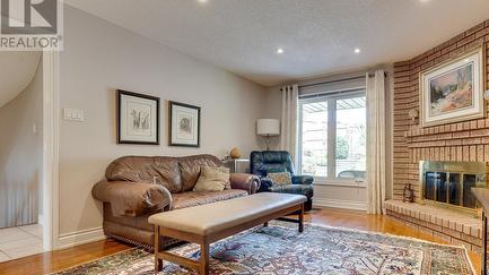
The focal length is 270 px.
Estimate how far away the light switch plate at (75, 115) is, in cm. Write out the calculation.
Edge pixels: (62, 113), (85, 115)
Real span ~ 23.2 cm
Span in pixels = sqrt((85 - 62)**2 + (115 - 113)**2) = 23 px
Distance from the camera = focal length * real span / span in pixels = 270 * 23.2 / 23 = 272.3 cm
